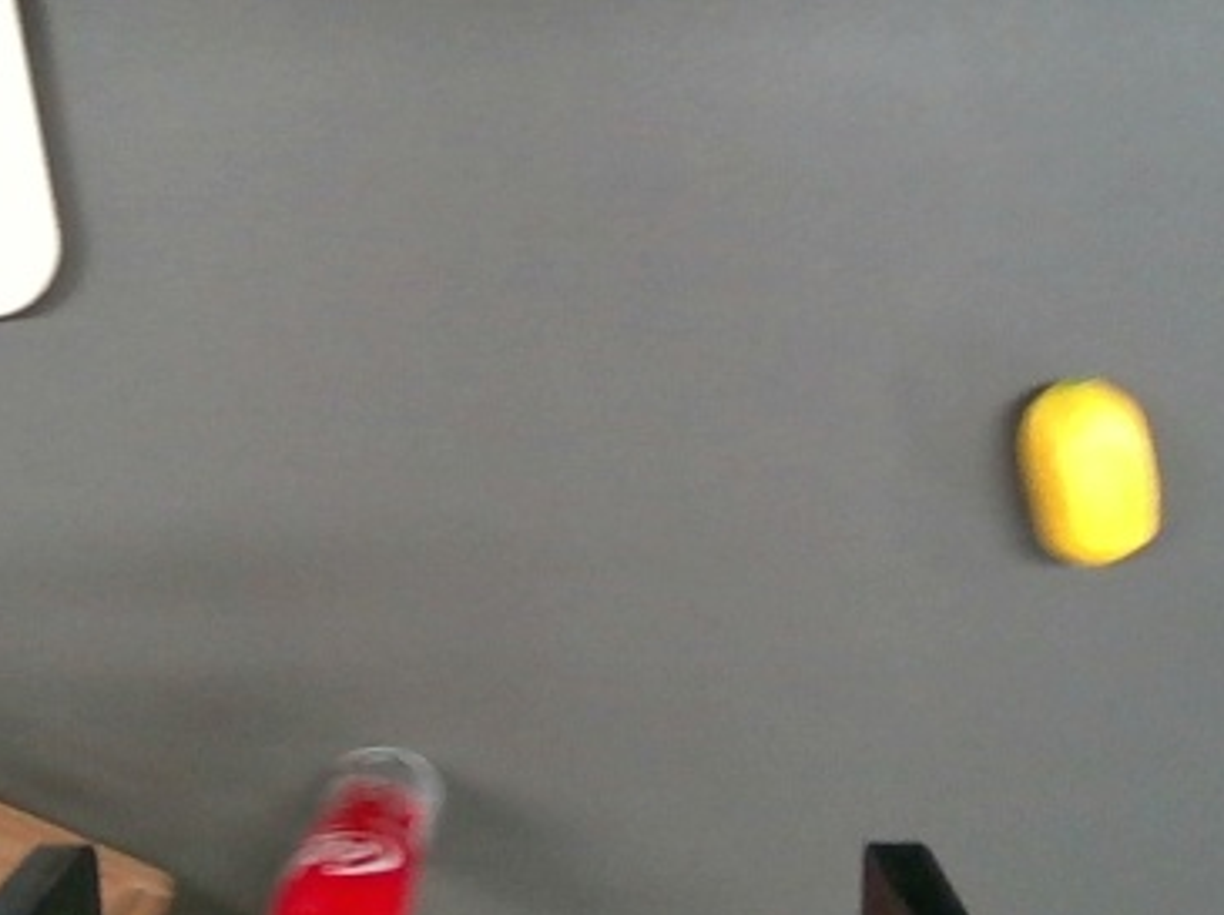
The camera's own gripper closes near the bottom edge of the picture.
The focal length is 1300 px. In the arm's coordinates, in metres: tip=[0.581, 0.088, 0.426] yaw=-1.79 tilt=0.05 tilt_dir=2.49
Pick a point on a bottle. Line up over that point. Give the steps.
Bottle: pixel (343, 903)
Going straight down, the gripper lands at: (552, 376)
Gap right in the picture ≈ -0.082 m
Gap up in the picture ≈ -0.191 m
Picture right, in the arm's axes = (cos(yaw), sin(yaw)) = (cos(-1.79), sin(-1.79)) = (-0.217, -0.976)
Picture up, in the arm's axes = (-sin(yaw), cos(yaw)) = (0.976, -0.217)
Move = gap right · picture right + gap up · picture up = -0.082 · (-0.217, -0.976) + (-0.191) · (0.976, -0.217) = (-0.169, 0.121) m
Target = tip + move = (0.581, 0.088) + (-0.169, 0.121) = (0.412, 0.209) m
Length of the move = √((-0.169)² + 0.121²) = 0.208 m
Lined up already (within 0.02 m)? 0.208 ≥ 0.02, so no
